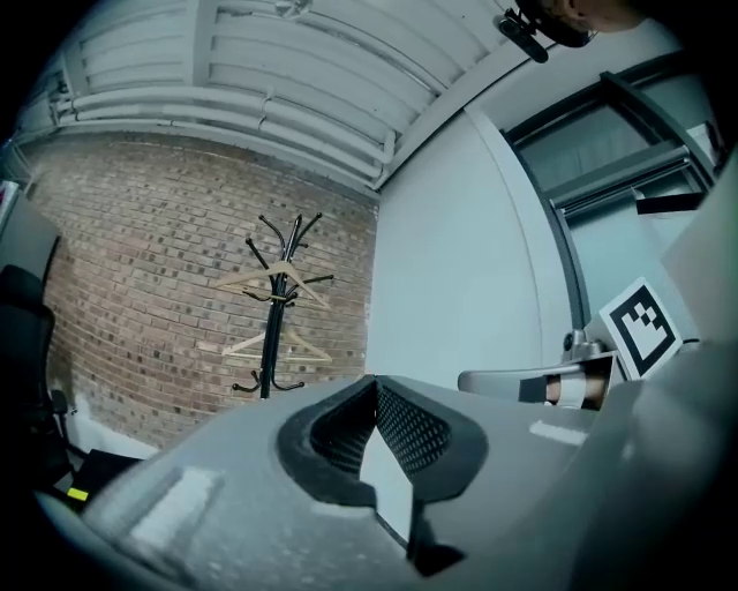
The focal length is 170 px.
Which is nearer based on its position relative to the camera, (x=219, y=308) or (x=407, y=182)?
(x=219, y=308)

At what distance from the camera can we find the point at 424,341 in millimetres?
772

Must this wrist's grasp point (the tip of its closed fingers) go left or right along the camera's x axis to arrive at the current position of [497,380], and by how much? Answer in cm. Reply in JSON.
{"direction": "right", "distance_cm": 9.6}

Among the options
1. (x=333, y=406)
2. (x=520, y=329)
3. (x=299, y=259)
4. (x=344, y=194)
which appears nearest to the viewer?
(x=333, y=406)

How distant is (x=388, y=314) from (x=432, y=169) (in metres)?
0.987

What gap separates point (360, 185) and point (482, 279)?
1.321m

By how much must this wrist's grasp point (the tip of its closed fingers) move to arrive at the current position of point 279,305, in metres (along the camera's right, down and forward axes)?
(-0.336, -0.011, 0.476)

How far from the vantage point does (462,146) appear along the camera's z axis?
754mm

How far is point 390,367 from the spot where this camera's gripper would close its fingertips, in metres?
0.902

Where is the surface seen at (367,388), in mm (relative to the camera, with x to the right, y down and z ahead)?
(-2, 58, 98)

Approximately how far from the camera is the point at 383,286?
45.83 inches

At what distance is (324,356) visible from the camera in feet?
2.257

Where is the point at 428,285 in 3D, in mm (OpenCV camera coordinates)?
(283, -38, 827)

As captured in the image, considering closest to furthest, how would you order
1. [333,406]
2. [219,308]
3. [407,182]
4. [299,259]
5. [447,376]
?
1. [333,406]
2. [447,376]
3. [219,308]
4. [299,259]
5. [407,182]

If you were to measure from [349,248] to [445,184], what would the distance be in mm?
769

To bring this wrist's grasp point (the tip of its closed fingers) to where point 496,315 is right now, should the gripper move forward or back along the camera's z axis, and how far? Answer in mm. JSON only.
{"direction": "forward", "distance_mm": 413}

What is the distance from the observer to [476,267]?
0.623 m

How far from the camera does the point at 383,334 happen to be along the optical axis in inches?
41.42

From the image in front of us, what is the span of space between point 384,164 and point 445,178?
59.2 centimetres

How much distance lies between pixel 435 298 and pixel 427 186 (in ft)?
2.398

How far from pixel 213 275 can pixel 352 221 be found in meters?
1.030

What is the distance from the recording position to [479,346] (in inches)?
21.69

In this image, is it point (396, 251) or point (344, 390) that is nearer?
point (344, 390)

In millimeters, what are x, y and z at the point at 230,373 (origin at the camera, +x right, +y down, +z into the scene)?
(-757, 431, 740)

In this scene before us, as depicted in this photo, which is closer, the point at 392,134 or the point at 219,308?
the point at 219,308

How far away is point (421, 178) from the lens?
1040 mm

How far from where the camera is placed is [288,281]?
996 millimetres
